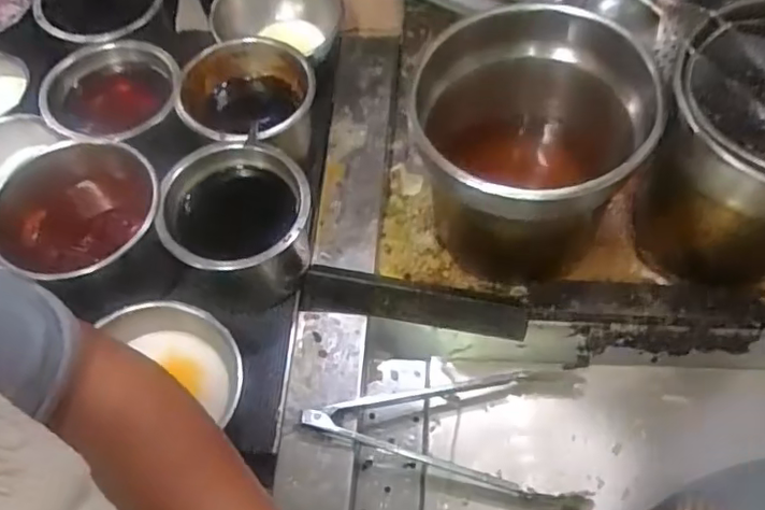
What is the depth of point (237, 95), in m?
0.704
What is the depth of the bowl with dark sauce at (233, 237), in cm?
68.7
